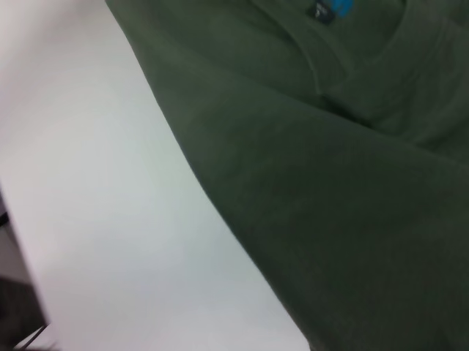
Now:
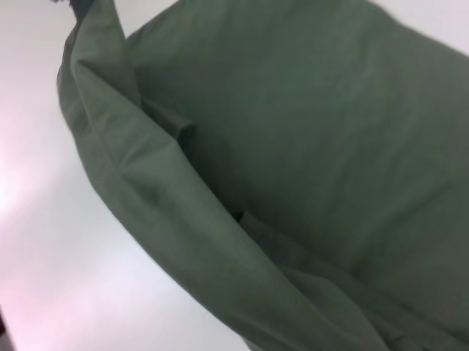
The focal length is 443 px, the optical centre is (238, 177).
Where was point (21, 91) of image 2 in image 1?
out of view
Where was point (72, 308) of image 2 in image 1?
[79, 189]
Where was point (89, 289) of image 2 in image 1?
[101, 168]
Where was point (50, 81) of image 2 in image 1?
out of view
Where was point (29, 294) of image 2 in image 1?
[31, 167]
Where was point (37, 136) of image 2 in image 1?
out of view
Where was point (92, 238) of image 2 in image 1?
[108, 107]
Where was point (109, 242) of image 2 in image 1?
[128, 114]
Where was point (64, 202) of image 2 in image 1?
[76, 63]
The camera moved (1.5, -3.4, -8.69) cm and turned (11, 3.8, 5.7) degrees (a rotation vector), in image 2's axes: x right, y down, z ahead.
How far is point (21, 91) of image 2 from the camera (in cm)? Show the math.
Same point in image 1: out of view, so can't triangulate
Estimated depth ≈ 57.5 cm
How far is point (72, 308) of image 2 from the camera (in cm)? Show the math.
Same point in image 1: (79, 189)
Lens distortion: small
Corrected for the turn = (79, 189) rotated by (-11, -3.8, -5.7) degrees = (46, 295)
Parallax in x = 46 - 72 = -26 px
Pixels from centre = 46 - 238 = -192 px
Depth = (focal length × move right - pixels from centre × move ahead) / parallax = (443 × 1.5 - (-192) × (-8.69)) / (-26) = (664.5 - 1668.48) / (-26) = -1003.98 / (-26) = 38.6 cm
